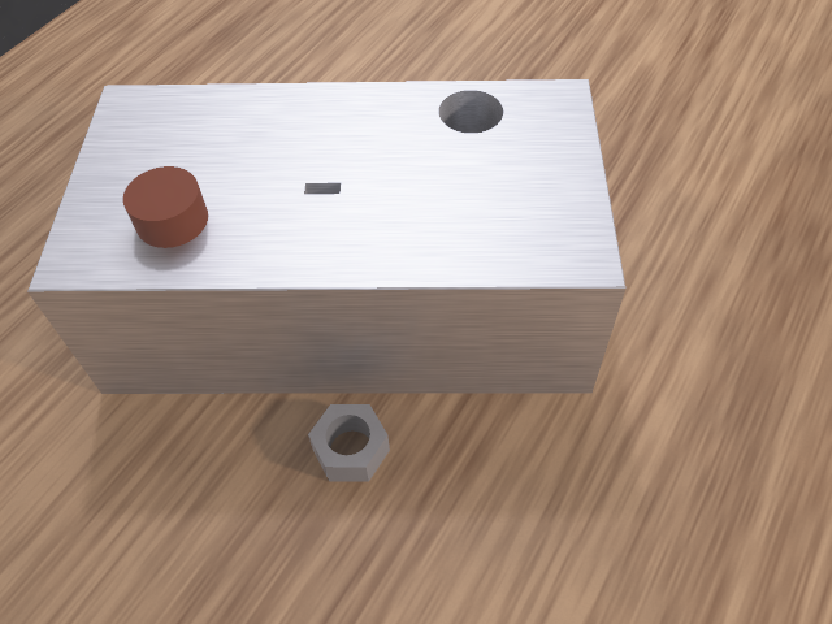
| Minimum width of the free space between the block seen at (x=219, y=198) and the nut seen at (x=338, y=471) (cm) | 1.2 centimeters |
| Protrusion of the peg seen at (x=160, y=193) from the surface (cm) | 1.4 centimeters |
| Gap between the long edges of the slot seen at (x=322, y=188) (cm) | 0.6 centimeters |
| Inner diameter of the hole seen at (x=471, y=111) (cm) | 2.5 centimeters |
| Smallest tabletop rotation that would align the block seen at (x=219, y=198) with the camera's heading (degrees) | 87 deg |
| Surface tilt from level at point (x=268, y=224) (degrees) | 0 deg |
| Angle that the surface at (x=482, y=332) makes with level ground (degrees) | 90 deg |
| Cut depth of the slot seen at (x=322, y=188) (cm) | 0.6 centimeters |
